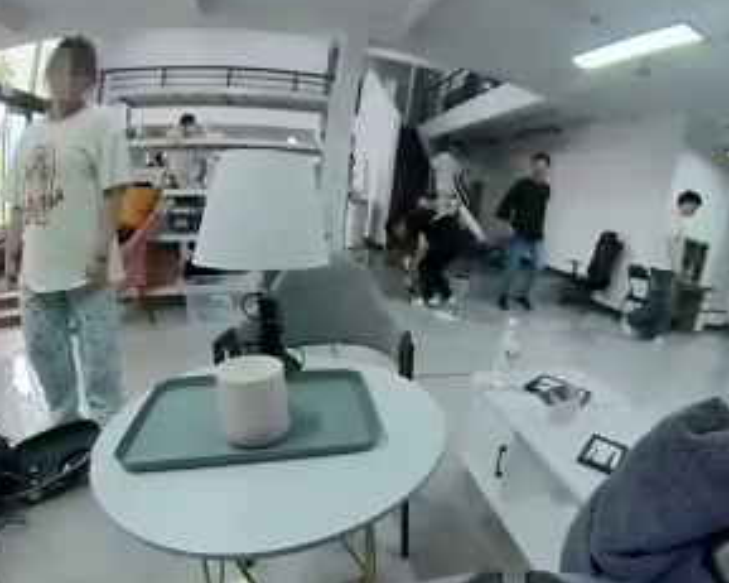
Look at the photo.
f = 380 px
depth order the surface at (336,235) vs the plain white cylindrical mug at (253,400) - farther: The surface at (336,235).
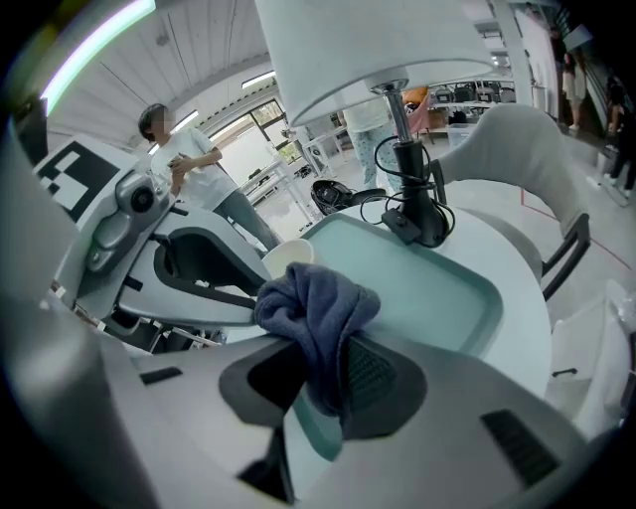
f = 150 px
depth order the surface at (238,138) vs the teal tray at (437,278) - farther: The surface at (238,138).
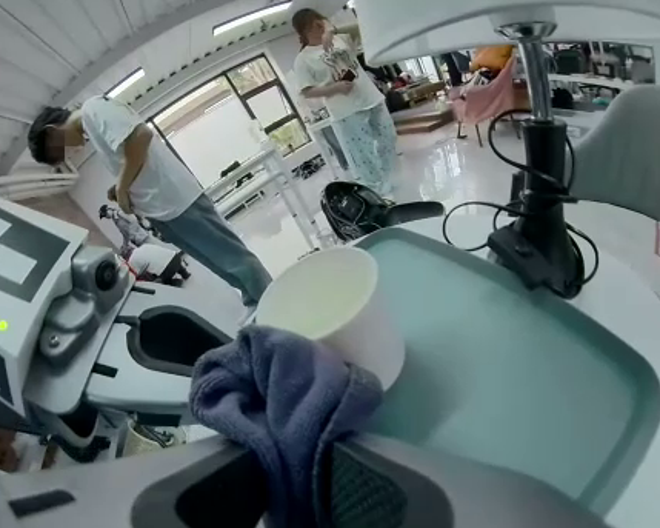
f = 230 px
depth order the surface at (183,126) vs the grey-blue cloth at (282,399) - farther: The surface at (183,126).
